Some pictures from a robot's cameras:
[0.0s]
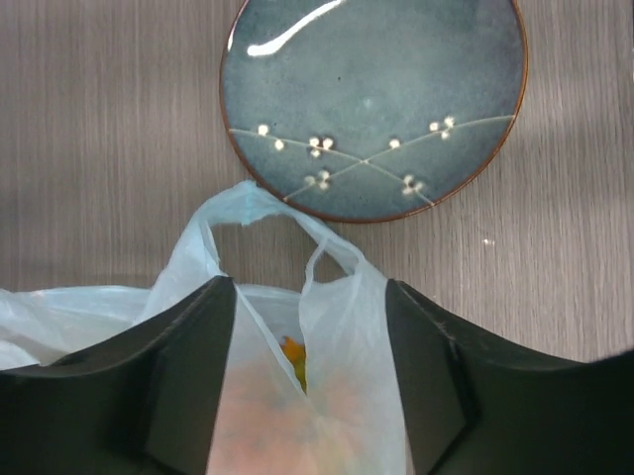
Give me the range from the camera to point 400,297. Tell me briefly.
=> I'd say 0.129m.
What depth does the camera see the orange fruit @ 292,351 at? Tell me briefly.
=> The camera is 0.285m from the orange fruit @ 292,351.
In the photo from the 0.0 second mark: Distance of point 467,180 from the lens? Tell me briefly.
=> Around 0.254m.
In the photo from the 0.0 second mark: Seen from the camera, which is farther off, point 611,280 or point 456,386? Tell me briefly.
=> Point 611,280, I'd say.
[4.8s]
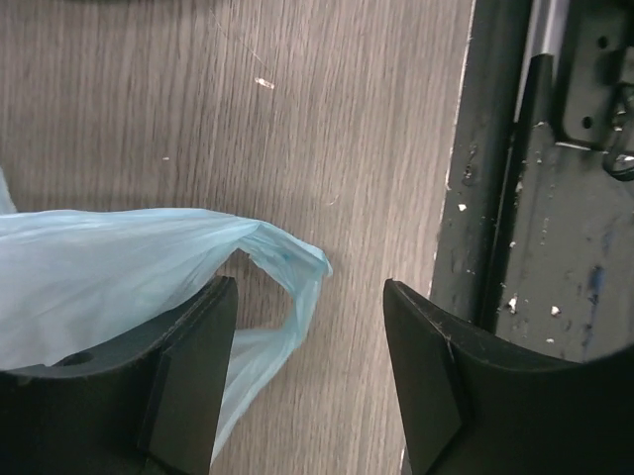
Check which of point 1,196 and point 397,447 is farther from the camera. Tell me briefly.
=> Point 397,447, by depth.
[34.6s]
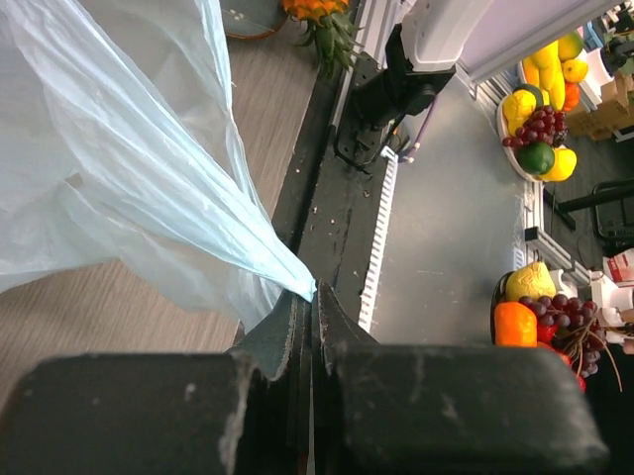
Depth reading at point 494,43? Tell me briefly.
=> 0.755m, roughly.
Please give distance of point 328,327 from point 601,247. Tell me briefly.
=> Somewhere around 4.439m.
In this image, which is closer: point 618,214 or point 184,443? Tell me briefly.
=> Closer: point 184,443
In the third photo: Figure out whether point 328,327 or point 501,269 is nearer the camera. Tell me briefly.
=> The nearer one is point 328,327.
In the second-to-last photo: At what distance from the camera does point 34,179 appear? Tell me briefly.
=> Depth: 0.156m.
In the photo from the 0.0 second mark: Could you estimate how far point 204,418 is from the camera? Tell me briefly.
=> Roughly 0.111m.
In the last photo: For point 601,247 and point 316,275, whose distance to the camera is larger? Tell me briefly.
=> My answer is point 601,247.
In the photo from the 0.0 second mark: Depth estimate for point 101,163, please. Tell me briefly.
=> It's about 0.339m away.
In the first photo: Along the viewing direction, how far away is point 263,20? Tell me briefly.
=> Roughly 0.293m.
